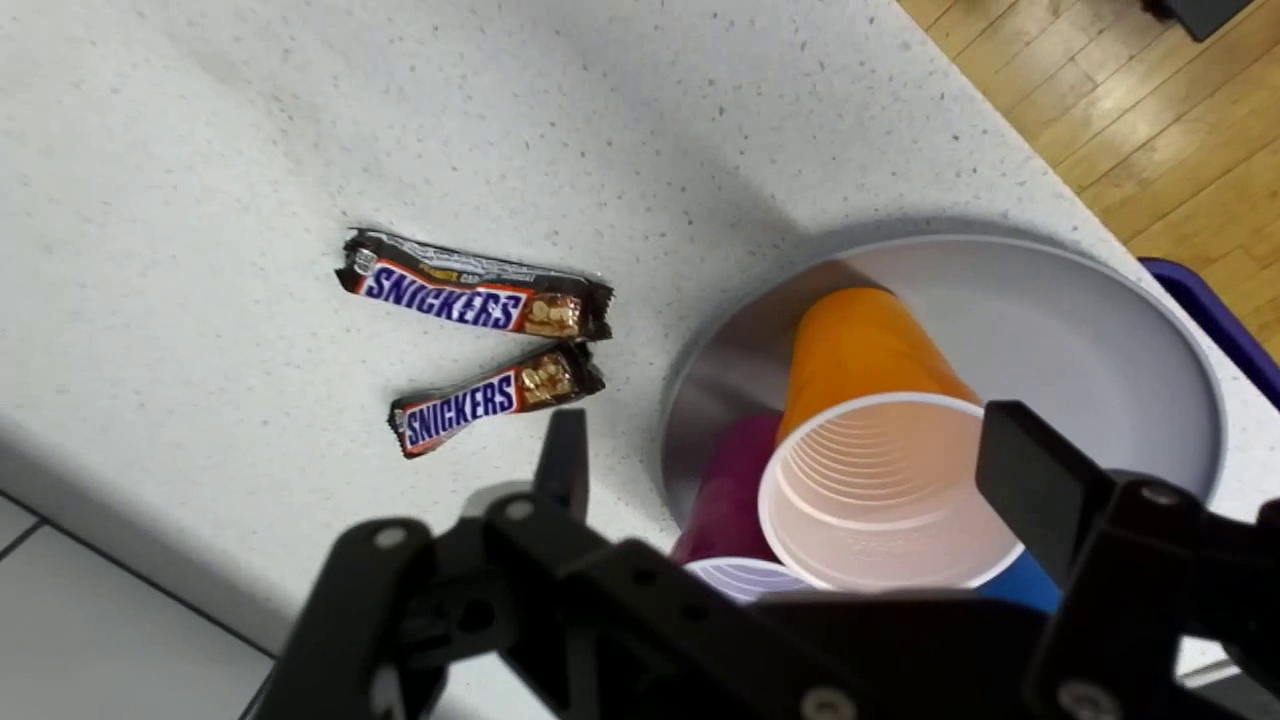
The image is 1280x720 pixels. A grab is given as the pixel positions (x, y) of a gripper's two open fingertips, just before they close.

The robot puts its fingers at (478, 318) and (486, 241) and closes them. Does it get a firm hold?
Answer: Yes

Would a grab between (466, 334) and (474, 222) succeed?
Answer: Yes

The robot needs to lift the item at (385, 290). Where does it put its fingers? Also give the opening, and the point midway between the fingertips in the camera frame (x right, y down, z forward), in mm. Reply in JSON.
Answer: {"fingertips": [[467, 330], [489, 226]], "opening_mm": 61, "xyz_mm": [-84, -35, 364]}

